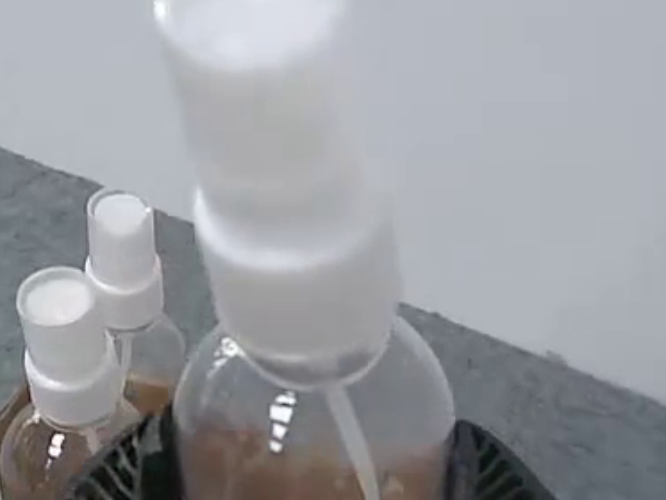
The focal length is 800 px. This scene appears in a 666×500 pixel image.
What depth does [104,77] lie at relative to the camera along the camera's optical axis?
1.528 ft

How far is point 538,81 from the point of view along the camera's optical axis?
384 mm

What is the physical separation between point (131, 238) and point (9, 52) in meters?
0.312

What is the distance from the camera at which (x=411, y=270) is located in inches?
17.87

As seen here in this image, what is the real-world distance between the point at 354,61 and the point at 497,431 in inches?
7.69

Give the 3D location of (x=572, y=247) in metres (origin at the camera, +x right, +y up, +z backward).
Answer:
(0.123, 0.001, -0.415)

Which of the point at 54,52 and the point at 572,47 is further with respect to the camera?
the point at 54,52

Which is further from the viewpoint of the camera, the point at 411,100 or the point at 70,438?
the point at 411,100

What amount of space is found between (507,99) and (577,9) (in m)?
0.050

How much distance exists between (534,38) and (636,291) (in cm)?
14.0

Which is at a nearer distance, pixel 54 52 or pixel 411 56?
pixel 411 56

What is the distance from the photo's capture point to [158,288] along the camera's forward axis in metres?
0.245

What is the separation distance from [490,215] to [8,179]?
293 millimetres

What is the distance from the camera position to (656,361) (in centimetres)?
42.8

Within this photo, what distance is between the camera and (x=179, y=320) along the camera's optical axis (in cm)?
41.8

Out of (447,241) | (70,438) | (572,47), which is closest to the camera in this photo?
(70,438)

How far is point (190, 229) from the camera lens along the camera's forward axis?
49.0cm

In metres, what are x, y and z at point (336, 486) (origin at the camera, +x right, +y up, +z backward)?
(0.000, -0.033, -0.111)

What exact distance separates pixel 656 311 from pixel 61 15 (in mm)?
360

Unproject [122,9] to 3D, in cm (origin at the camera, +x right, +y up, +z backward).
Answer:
(-11.4, 13.0, -44.1)

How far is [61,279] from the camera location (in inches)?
7.53

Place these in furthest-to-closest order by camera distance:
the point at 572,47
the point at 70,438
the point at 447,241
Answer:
the point at 447,241, the point at 572,47, the point at 70,438

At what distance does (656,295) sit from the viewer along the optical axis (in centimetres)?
41.1
